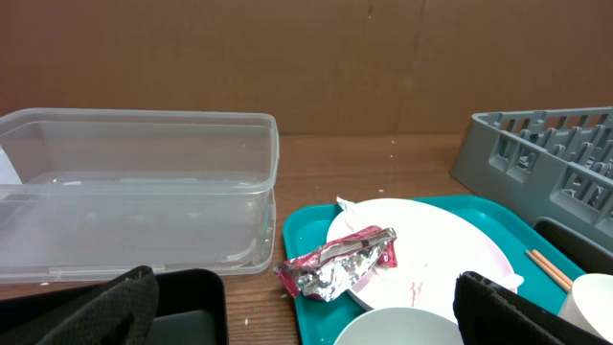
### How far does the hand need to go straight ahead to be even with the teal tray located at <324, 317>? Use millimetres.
118 mm.

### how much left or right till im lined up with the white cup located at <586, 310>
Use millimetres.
Right: 175 mm.

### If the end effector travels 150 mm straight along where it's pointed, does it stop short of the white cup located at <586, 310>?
Nope.

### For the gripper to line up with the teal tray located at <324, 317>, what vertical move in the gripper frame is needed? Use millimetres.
Down: 161 mm.

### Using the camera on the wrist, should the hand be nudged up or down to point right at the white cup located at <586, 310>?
Down.

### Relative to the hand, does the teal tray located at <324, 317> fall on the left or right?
Right.

